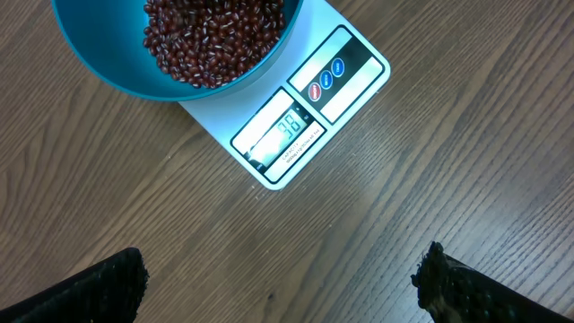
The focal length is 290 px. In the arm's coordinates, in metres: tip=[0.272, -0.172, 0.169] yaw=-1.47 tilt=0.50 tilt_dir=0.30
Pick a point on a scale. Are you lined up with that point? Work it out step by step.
Scale: at (300, 121)
Where the gripper would land: (307, 205)
Gap right in the picture ≈ -0.005 m
Gap up in the picture ≈ 0.074 m
Picture right, in the arm's axes = (cos(yaw), sin(yaw)) = (cos(-1.47), sin(-1.47)) = (0.101, -0.995)
Picture up, in the arm's axes = (-sin(yaw), cos(yaw)) = (0.995, 0.101)
Move = gap right × picture right + gap up × picture up = -0.005 × (0.101, -0.995) + 0.074 × (0.995, 0.101) = (0.073, 0.012) m
Goal = tip + move = (0.272, -0.172) + (0.073, 0.012) = (0.345, -0.160) m
Length of the move = √(0.073² + 0.012²) = 0.074 m
Lined up (within 0.02 m)? 0.074 ≥ 0.02, so no
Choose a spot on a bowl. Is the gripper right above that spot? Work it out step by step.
Bowl: at (100, 73)
Where the gripper would land: (307, 205)
Gap right in the picture ≈ -0.125 m
Gap up in the picture ≈ 0.091 m
Picture right, in the arm's axes = (cos(yaw), sin(yaw)) = (cos(-1.47), sin(-1.47)) = (0.101, -0.995)
Picture up, in the arm's axes = (-sin(yaw), cos(yaw)) = (0.995, 0.101)
Move = gap right × picture right + gap up × picture up = -0.125 × (0.101, -0.995) + 0.091 × (0.995, 0.101) = (0.078, 0.134) m
Goal = tip + move = (0.272, -0.172) + (0.078, 0.134) = (0.350, -0.038) m
Length of the move = √(0.078² + 0.134²) = 0.155 m
Lined up (within 0.02 m)? 0.155 ≥ 0.02, so no
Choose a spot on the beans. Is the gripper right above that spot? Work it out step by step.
Beans: at (211, 40)
Where the gripper would land: (307, 205)
Gap right in the picture ≈ -0.072 m
Gap up in the picture ≈ 0.131 m
Picture right, in the arm's axes = (cos(yaw), sin(yaw)) = (cos(-1.47), sin(-1.47)) = (0.101, -0.995)
Picture up, in the arm's axes = (-sin(yaw), cos(yaw)) = (0.995, 0.101)
Move = gap right × picture right + gap up × picture up = -0.072 × (0.101, -0.995) + 0.131 × (0.995, 0.101) = (0.123, 0.085) m
Goal = tip + move = (0.272, -0.172) + (0.123, 0.085) = (0.395, -0.087) m
Length of the move = √(0.123² + 0.085²) = 0.150 m
Lined up (within 0.02 m)? 0.150 ≥ 0.02, so no
